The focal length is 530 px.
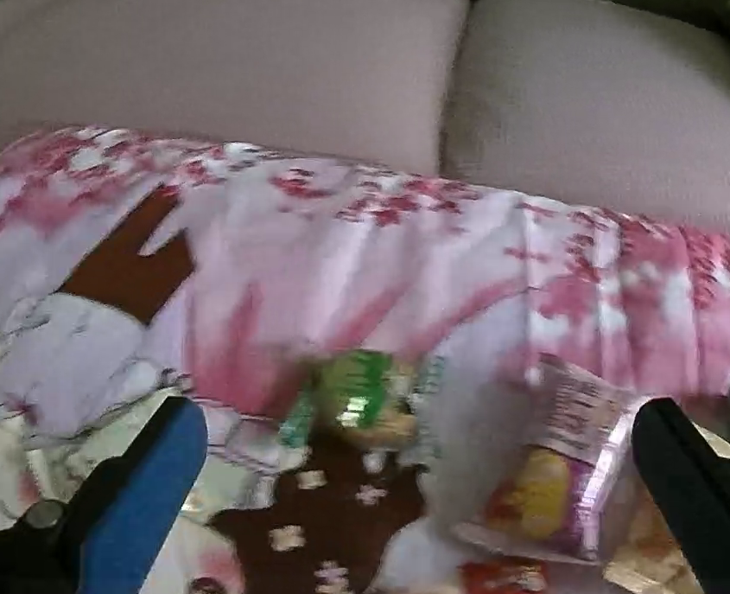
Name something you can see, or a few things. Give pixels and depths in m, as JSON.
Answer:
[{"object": "pink blossom-print cloth", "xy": [382, 213], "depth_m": 0.362}, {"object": "small red wrapper", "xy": [500, 584], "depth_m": 0.203}, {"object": "green packet", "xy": [360, 390], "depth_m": 0.255}, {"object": "purple-and-yellow pouch", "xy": [547, 490], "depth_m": 0.212}]

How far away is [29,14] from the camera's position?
68.8 centimetres

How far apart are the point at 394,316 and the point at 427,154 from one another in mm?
223

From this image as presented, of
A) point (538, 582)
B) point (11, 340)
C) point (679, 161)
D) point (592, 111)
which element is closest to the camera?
point (538, 582)

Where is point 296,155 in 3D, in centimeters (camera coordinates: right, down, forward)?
(-5.8, -11.7, 42.9)

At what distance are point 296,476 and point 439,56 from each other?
1.776ft

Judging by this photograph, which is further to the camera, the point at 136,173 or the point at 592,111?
the point at 592,111

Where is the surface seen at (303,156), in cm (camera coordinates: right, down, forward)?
(-5.2, -11.4, 42.5)

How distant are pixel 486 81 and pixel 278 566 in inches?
19.83

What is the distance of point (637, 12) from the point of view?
0.689m

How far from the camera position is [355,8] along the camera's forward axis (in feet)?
2.097

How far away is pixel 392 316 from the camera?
309 mm

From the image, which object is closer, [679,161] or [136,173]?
[136,173]

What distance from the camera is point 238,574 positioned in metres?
0.216

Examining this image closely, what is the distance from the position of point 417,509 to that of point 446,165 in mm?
325

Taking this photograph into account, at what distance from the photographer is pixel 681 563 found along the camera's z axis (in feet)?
0.599

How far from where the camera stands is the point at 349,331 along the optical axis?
302 millimetres

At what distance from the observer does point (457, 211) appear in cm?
36.8
